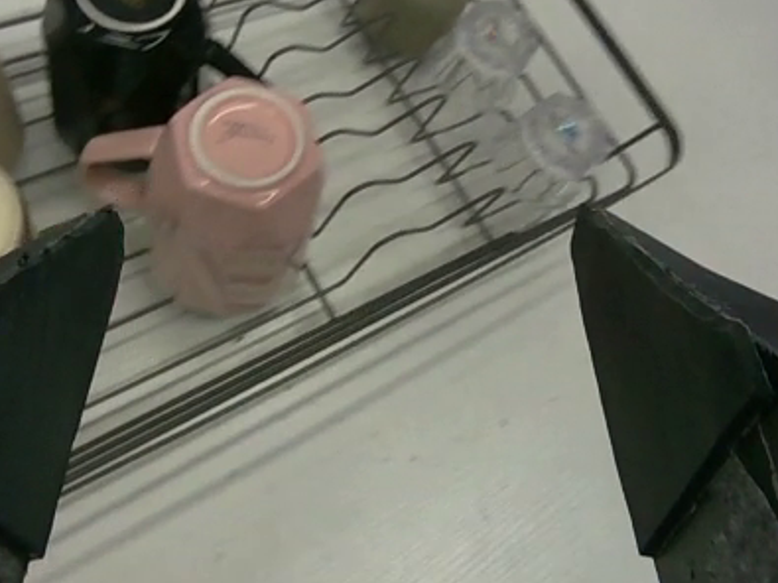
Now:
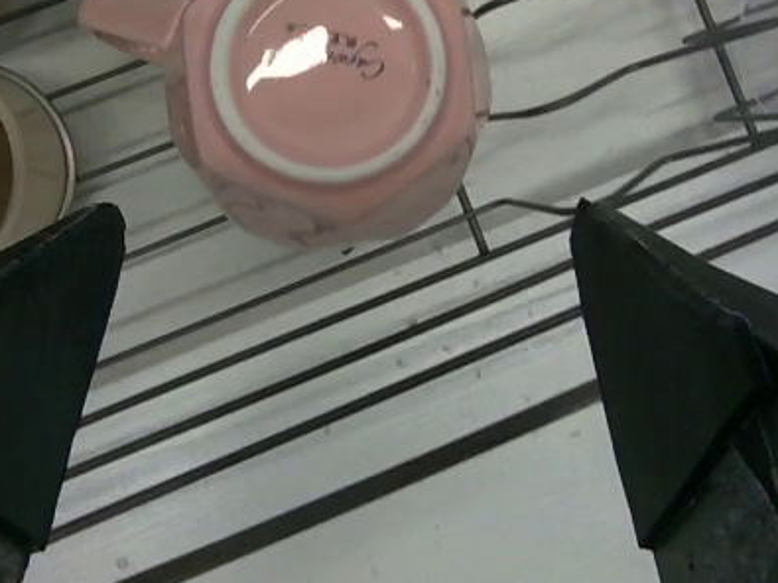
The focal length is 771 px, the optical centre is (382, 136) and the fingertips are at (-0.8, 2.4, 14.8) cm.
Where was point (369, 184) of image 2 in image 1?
[274, 187]
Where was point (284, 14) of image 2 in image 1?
[225, 117]
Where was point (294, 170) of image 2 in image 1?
[236, 183]
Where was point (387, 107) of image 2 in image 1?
[278, 155]
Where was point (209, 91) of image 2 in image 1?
[189, 150]
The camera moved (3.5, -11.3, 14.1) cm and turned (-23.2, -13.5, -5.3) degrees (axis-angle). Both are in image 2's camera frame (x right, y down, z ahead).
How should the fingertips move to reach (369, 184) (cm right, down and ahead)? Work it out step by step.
In image 1: (274, 187)
Lens distortion: small
Corrected for the turn = (274, 187) rotated by (23.2, 13.5, 5.3) degrees = (469, -138)
Parallax in y = -138 - 184 = -322 px
Pixels from centre = -138 - 136 = -274 px
Depth = (focal length * move down - pixels from centre * move ahead) / parallax = (771 * (-11.3) - (-274) * 14.1) / (-322) = (-8712.3 - (-3863.4)) / (-322) = -4848.9 / (-322) = 15.1 cm
Right of the camera = (x - centre x) * depth / focal length = (369 - 382) * 15.1 / 771 = -0.3 cm
Down from the camera = (y - centre y) * depth / focal length = (184 - 136) * 15.1 / 771 = 0.9 cm
From the fingertips = (right, down, depth) - fingertips = (-0.3, 0.9, 15.1) - (-0.8, 2.4, 14.8) = (0.5, -1.5, 0.3) cm
Would the fingertips close on that exact spot? maybe
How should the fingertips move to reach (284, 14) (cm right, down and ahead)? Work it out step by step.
In image 1: (225, 117)
Lens distortion: small
Corrected for the turn = (225, 117) rotated by (23.2, 13.5, 5.3) degrees = (423, -222)
Parallax in y = -222 - 14 = -236 px
Pixels from centre = -222 - 136 = -358 px
Depth = (focal length * move down - pixels from centre * move ahead) / parallax = (771 * (-11.3) - (-358) * 14.1) / (-236) = (-8712.3 - (-5047.8)) / (-236) = -3664.5 / (-236) = 15.5 cm
Right of the camera = (x - centre x) * depth / focal length = (284 - 382) * 15.5 / 771 = -2.0 cm
Down from the camera = (y - centre y) * depth / focal length = (14 - 136) * 15.5 / 771 = -2.5 cm
From the fingertips = (right, down, depth) - fingertips = (-2.0, -2.5, 15.5) - (-0.8, 2.4, 14.8) = (-1.2, -4.9, 0.7) cm
Would the fingertips close on that exact spot? no
